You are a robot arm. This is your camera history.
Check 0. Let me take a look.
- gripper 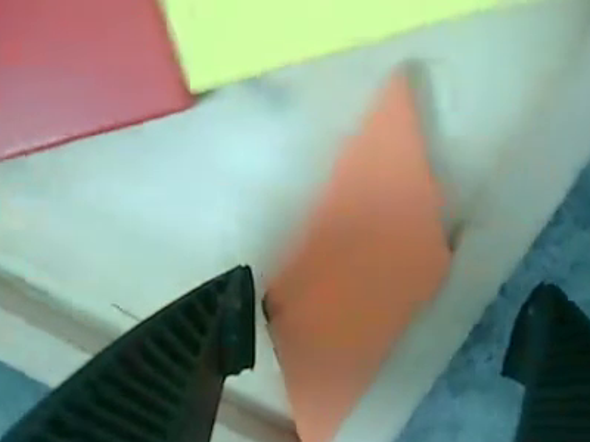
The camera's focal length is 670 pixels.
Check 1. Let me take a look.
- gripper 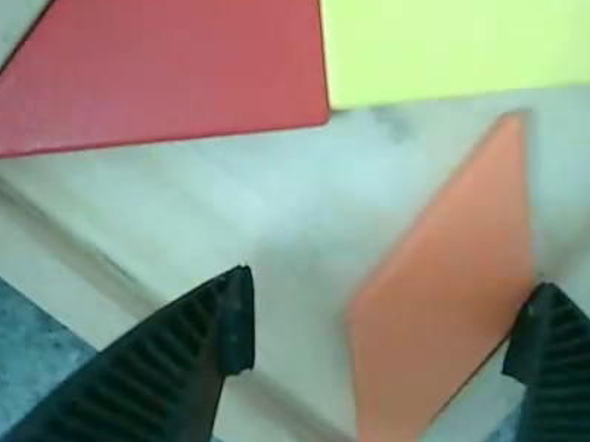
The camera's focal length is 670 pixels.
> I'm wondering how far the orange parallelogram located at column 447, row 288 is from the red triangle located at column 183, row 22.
72 millimetres
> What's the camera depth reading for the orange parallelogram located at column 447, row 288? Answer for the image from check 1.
Close to 135 millimetres.
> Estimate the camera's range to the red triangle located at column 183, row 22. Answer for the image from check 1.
About 120 millimetres.
